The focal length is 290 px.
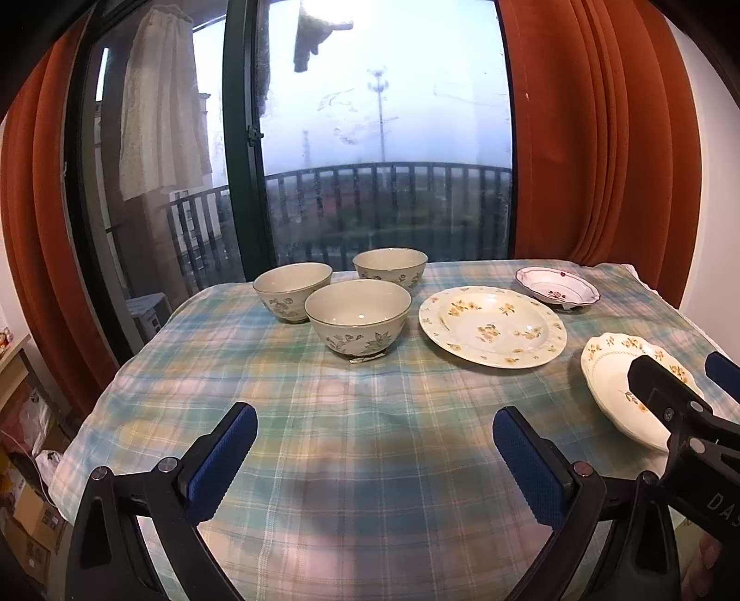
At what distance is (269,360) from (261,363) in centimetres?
1.2

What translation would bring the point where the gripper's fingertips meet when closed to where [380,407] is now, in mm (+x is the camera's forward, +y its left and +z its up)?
(141, -8, -49)

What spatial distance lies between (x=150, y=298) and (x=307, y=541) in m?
1.716

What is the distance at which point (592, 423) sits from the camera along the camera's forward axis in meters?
0.216

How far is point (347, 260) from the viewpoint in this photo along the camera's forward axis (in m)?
0.791

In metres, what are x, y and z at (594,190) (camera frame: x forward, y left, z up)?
(0.448, -0.504, 0.301)

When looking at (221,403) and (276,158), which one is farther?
(276,158)

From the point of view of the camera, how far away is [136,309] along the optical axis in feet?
3.823

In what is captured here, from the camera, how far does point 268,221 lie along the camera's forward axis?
71.3 cm

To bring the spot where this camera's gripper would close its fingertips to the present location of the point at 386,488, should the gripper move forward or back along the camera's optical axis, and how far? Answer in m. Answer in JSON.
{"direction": "forward", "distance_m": 0.065}

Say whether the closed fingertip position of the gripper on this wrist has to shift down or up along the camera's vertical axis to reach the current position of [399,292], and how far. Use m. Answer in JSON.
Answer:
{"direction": "up", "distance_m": 0.071}

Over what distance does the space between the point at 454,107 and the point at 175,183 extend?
36.15 inches

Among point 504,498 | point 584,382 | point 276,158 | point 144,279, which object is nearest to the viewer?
point 504,498

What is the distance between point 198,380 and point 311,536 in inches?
9.70

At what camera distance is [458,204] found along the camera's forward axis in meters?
0.708

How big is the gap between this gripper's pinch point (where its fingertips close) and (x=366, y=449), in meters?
0.124

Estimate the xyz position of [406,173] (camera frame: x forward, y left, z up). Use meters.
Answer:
(0.665, -0.086, 0.390)

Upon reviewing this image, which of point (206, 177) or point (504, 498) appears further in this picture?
point (206, 177)

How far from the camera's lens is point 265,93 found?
528 mm

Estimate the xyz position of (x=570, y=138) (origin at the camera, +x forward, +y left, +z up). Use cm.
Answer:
(43.1, -45.3, 42.3)

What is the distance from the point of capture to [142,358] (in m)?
0.353

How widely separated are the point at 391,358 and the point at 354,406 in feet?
0.283

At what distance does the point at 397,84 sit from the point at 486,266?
20.46 inches

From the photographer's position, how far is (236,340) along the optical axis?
0.388 meters

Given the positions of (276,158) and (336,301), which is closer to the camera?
(336,301)

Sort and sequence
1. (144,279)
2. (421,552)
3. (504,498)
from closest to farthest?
(421,552)
(504,498)
(144,279)

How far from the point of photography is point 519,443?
0.270ft
